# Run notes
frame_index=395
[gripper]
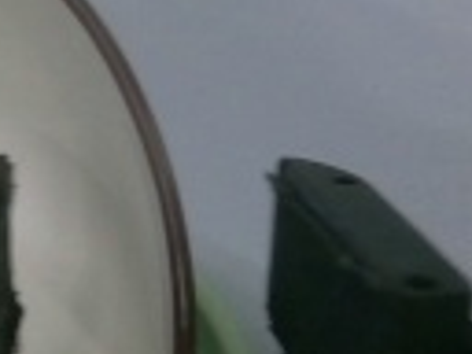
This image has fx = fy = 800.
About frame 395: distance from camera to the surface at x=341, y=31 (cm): 14.9
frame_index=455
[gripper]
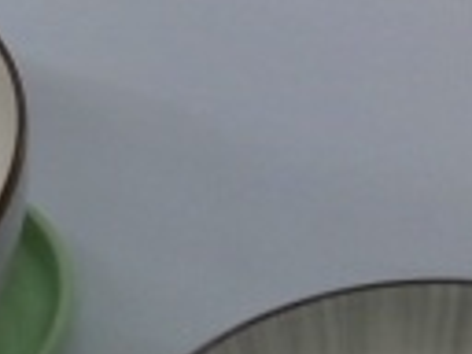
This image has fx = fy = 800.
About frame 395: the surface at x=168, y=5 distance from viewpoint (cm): 15.2
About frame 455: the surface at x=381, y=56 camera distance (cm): 26.7
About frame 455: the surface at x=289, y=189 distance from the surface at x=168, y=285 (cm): 4.6
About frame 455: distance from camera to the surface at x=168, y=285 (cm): 20.3
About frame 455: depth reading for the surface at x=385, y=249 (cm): 21.9
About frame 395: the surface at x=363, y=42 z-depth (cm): 14.8
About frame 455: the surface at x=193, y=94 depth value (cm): 24.8
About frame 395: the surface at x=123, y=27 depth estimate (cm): 15.0
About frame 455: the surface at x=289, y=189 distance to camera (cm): 22.8
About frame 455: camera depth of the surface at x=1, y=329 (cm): 18.6
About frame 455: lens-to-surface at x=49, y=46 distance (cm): 25.5
